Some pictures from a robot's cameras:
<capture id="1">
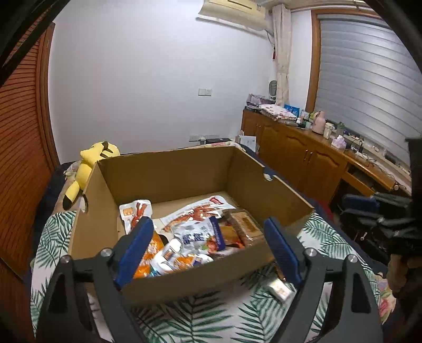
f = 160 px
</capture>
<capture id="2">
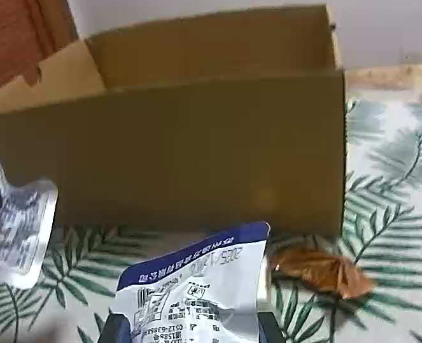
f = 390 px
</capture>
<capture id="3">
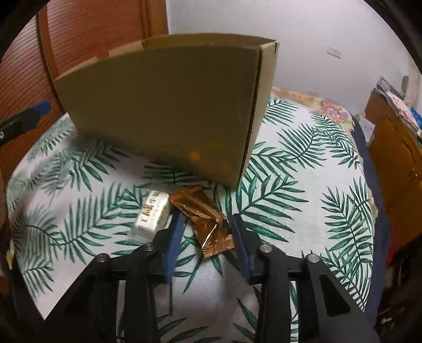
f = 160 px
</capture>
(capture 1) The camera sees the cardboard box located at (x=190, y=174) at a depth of 359 mm.
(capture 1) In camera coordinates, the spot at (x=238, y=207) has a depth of 372 mm.
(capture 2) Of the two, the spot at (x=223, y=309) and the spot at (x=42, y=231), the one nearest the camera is the spot at (x=223, y=309).
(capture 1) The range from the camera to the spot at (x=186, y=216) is 312 mm.
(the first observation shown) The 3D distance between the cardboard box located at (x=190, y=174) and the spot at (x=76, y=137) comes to 1961 mm.
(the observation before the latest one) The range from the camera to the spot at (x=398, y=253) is 246 mm.
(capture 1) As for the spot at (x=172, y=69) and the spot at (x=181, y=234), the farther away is the spot at (x=172, y=69).
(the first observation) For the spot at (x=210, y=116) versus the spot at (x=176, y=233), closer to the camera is the spot at (x=176, y=233).
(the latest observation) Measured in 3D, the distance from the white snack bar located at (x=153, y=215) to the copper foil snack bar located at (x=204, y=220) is 43 mm.
